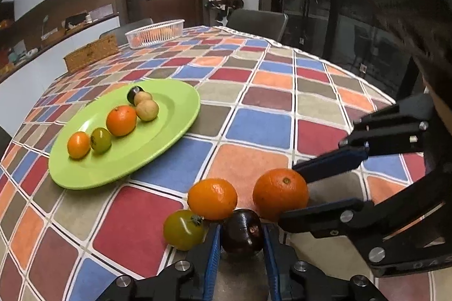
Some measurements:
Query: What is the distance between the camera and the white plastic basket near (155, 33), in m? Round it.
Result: 0.58 m
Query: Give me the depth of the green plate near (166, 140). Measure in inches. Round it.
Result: 7 in
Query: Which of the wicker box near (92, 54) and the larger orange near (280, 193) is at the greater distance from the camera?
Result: the wicker box
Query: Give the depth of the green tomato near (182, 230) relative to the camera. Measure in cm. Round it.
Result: 12 cm
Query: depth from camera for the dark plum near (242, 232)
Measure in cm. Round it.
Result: 11 cm
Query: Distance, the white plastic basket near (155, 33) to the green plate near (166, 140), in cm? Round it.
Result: 72 cm
